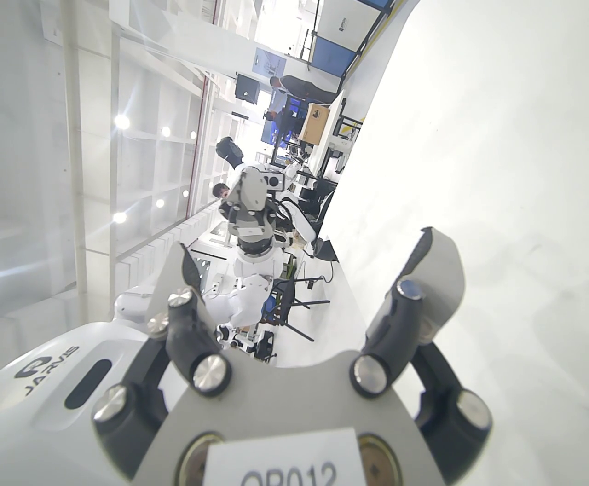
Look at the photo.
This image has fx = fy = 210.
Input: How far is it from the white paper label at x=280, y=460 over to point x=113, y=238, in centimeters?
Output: 489.4cm
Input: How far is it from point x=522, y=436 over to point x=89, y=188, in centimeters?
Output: 487.0cm
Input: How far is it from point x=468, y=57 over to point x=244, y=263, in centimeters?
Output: 44.2cm
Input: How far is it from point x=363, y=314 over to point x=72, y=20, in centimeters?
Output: 490.3cm
